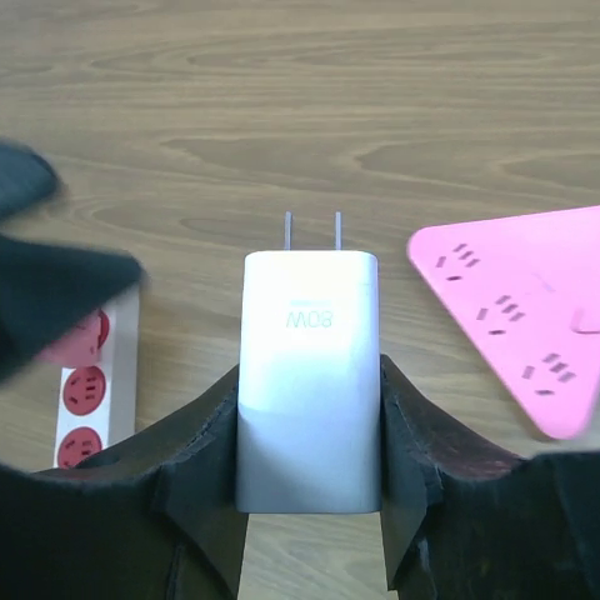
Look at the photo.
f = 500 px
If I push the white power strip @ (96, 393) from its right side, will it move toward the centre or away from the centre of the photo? away from the centre
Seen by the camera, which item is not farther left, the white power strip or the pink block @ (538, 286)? the pink block
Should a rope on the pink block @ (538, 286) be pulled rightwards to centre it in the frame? no
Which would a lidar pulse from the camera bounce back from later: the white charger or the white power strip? the white power strip
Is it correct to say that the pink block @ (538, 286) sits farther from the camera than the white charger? yes
